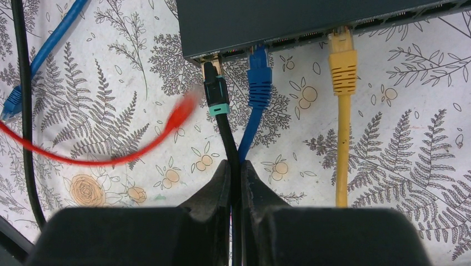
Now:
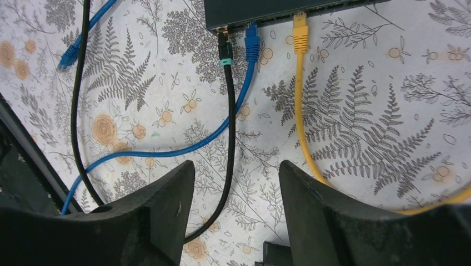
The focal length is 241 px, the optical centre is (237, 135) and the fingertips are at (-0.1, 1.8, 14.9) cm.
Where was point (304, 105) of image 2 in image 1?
[363, 160]
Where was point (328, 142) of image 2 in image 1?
[394, 203]
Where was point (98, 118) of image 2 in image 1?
[76, 179]
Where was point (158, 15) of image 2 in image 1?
[140, 40]
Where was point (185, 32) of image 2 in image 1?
[185, 64]
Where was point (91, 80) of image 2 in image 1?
[56, 130]
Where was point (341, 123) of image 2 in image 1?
[413, 181]
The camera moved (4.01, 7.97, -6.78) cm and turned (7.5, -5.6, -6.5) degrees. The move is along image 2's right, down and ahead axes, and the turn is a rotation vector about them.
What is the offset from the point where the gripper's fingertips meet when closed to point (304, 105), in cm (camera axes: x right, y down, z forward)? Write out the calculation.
Match in image 1: (363, 160)
Lens distortion: small
Corrected for the turn = (363, 160) rotated by (-7.5, 5.6, 6.5) degrees = (393, 212)
Disparity in y = 212 - 105 = 107 px
Pixels from centre = 212 - 135 = 77 px
Depth = (focal length * move down - pixels from centre * move ahead) / disparity = (241 * 7.97 - 77 * (-6.78)) / 107 = (1920.77 - (-522.06)) / 107 = 2442.83 / 107 = 22.8 cm
Right of the camera = (x - centre x) * depth / focal length = (304 - 237) * 22.8 / 241 = 6.3 cm
Down from the camera = (y - centre y) * depth / focal length = (105 - 135) * 22.8 / 241 = -2.8 cm
From the fingertips = (right, down, depth) - fingertips = (6.3, -2.8, 22.8) - (-0.1, 1.8, 14.9) = (6.4, -4.6, 7.9) cm
Between the fingers? no
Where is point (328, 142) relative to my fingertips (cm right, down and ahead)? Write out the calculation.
Match in image 1: (394, 203)
Lens distortion: small
Corrected for the turn = (394, 203) rotated by (-7.5, 5.6, 6.5) degrees = (428, 267)
Disparity in y = 267 - 142 = 125 px
Pixels from centre = 267 - 135 = 132 px
Depth = (focal length * move down - pixels from centre * move ahead) / disparity = (241 * 7.97 - 132 * (-6.78)) / 125 = (1920.77 - (-894.96)) / 125 = 2815.73 / 125 = 22.5 cm
Right of the camera = (x - centre x) * depth / focal length = (328 - 237) * 22.5 / 241 = 8.5 cm
Down from the camera = (y - centre y) * depth / focal length = (142 - 135) * 22.5 / 241 = 0.7 cm
From the fingertips = (right, down, depth) - fingertips = (8.5, 0.7, 22.5) - (-0.1, 1.8, 14.9) = (8.6, -1.1, 7.6) cm
Between the fingers? no
